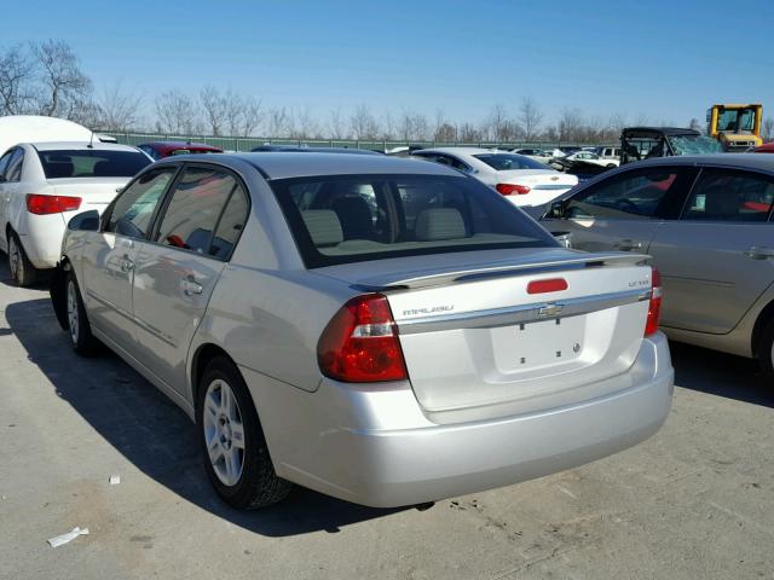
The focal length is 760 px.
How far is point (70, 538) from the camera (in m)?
3.157
